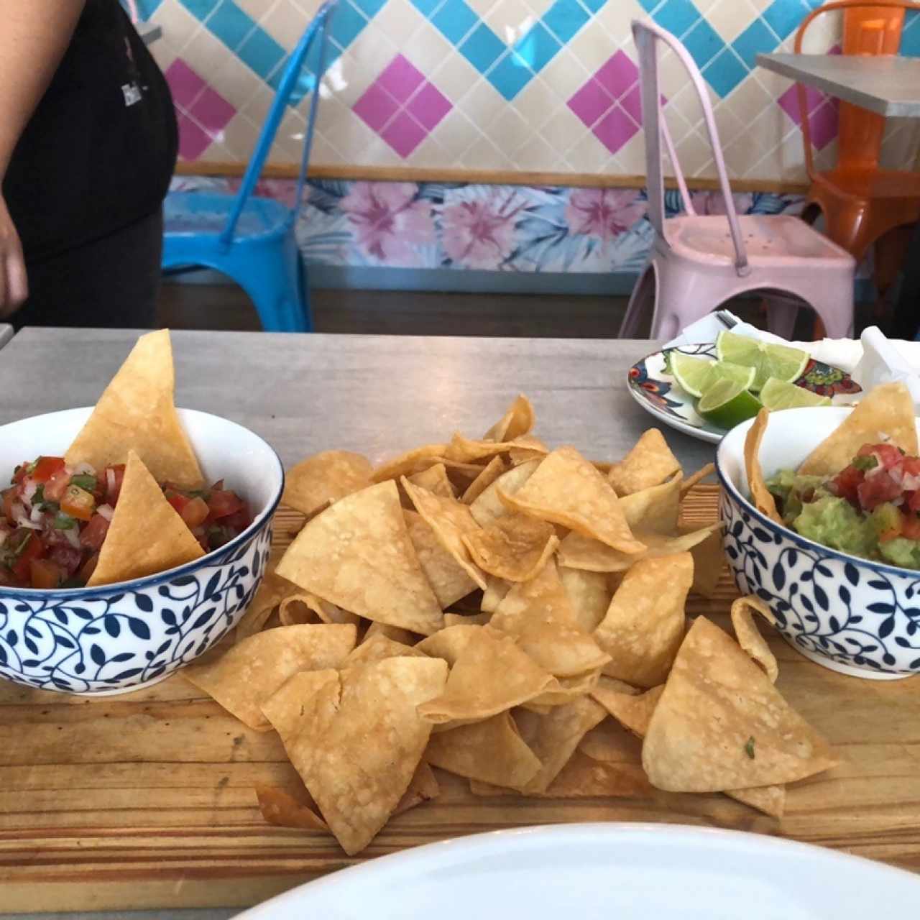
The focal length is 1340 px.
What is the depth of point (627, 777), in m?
0.510
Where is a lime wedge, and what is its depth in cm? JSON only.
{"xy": [762, 358], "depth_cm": 72.7}
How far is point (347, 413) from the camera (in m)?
0.717
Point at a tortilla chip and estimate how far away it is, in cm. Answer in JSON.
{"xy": [362, 742], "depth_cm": 50.0}
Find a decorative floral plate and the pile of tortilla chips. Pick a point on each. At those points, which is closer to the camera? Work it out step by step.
Decorative floral plate: at (682, 405), depth: about 69.9 cm
Pile of tortilla chips: at (500, 636), depth: about 51.7 cm
Depths: 51.7 < 69.9
Answer: pile of tortilla chips
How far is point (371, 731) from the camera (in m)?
0.502
